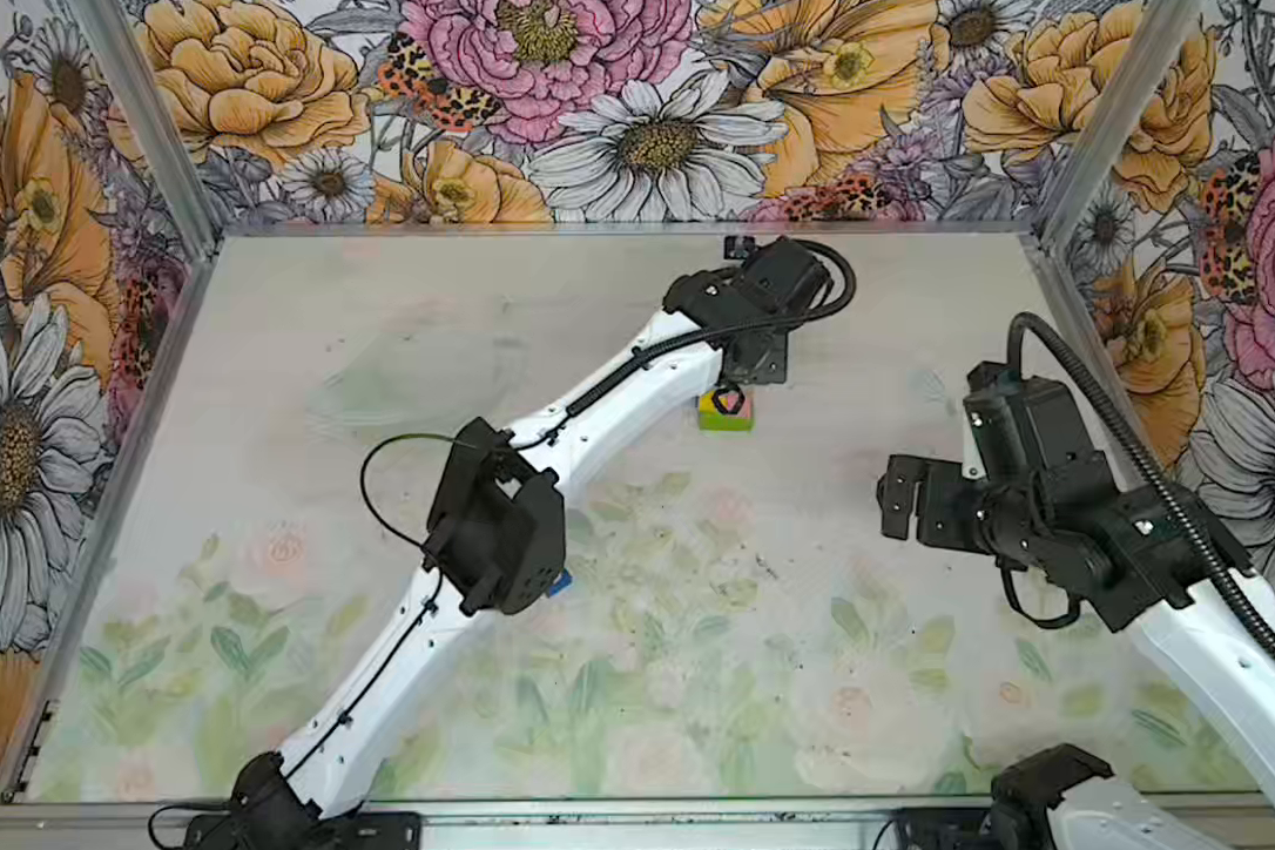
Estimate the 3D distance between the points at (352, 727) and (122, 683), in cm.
35.4
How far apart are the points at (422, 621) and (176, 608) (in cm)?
39.4
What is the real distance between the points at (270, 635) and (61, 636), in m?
0.24
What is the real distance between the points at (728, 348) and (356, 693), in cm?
37.8
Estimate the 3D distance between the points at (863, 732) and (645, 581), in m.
0.24
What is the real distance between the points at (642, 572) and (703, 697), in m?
0.14
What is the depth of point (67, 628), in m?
0.94
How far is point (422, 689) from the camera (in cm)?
65.5
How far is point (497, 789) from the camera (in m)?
0.80
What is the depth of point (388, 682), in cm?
64.7
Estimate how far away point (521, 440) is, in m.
0.63
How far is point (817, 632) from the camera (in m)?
0.88
